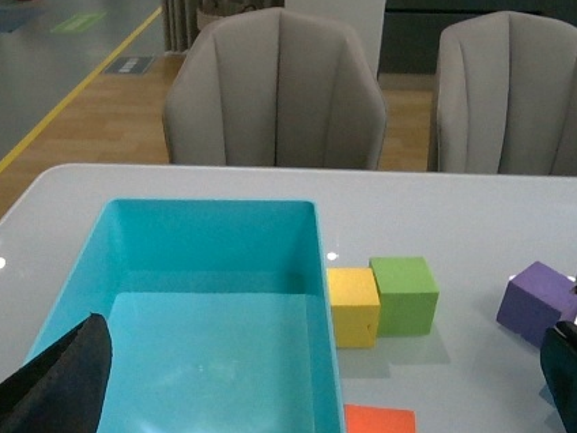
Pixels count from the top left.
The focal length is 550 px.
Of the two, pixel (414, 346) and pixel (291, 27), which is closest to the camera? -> Pixel (414, 346).
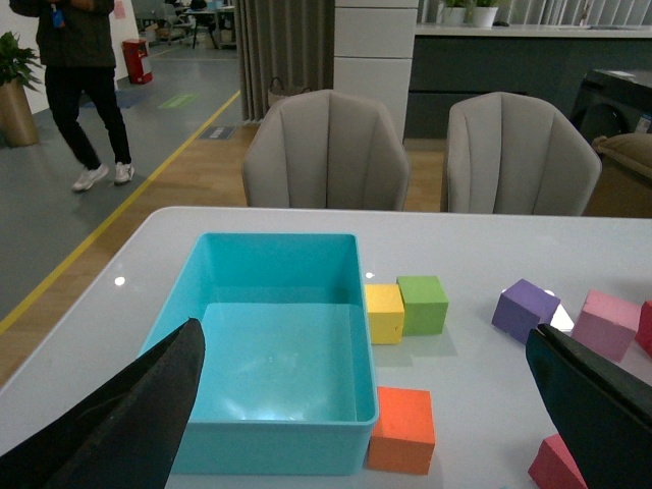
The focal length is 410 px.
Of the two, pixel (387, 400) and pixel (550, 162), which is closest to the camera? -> Pixel (387, 400).
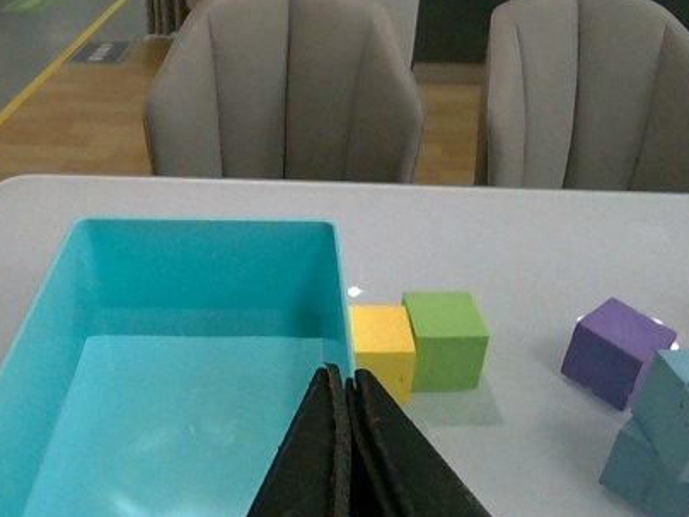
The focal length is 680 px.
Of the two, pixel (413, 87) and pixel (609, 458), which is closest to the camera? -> Pixel (609, 458).
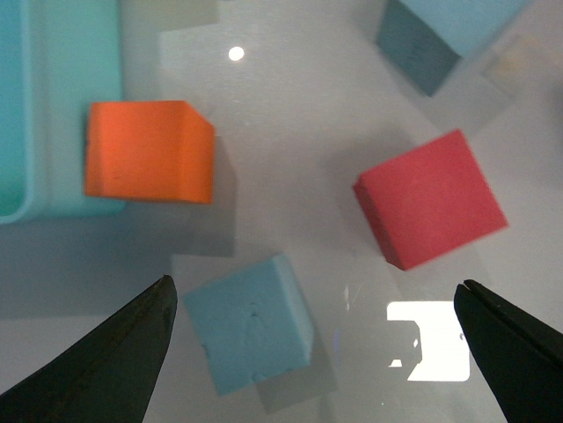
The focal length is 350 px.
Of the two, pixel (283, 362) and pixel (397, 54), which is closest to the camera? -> Pixel (283, 362).
